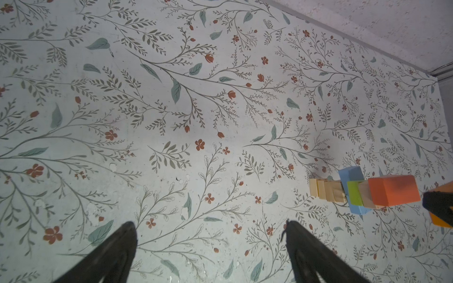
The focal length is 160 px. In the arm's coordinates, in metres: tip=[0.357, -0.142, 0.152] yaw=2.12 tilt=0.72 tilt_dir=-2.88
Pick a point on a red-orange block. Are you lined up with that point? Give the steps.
Red-orange block: pixel (394, 190)
Spot straight below the gripper: (187, 199)
Offset right in the picture ≈ 0.226 m
Offset up in the picture ≈ 0.015 m
Picture right, in the arm's axes = (cos(yaw), sin(yaw)) = (cos(2.12), sin(2.12)) = (-0.522, 0.853)
Picture up, in the arm's axes = (-sin(yaw), cos(yaw)) = (-0.853, -0.522)
Move = offset right × picture right + offset up × picture up = 0.226 × (-0.522, 0.853) + 0.015 × (-0.853, -0.522) = (-0.131, 0.185) m
New position = tip + move = (0.357, -0.142) + (-0.131, 0.185) = (0.226, 0.043) m
Distance to move = √((-0.131)² + 0.185²) = 0.227 m
Lined up (within 0.02 m)? 0.227 ≥ 0.02, so no
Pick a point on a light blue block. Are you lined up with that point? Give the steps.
Light blue block: pixel (351, 173)
Spot straight below the gripper: (187, 199)
Offset right in the picture ≈ 0.232 m
Offset up in the picture ≈ 0.034 m
Picture right, in the arm's axes = (cos(yaw), sin(yaw)) = (cos(2.12), sin(2.12)) = (-0.522, 0.853)
Picture up, in the arm's axes = (-sin(yaw), cos(yaw)) = (-0.853, -0.522)
Move = offset right × picture right + offset up × picture up = 0.232 × (-0.522, 0.853) + 0.034 × (-0.853, -0.522) = (-0.150, 0.180) m
New position = tip + move = (0.357, -0.142) + (-0.150, 0.180) = (0.207, 0.038) m
Distance to move = √((-0.150)² + 0.180²) = 0.234 m
Lined up (within 0.02 m)? 0.234 ≥ 0.02, so no
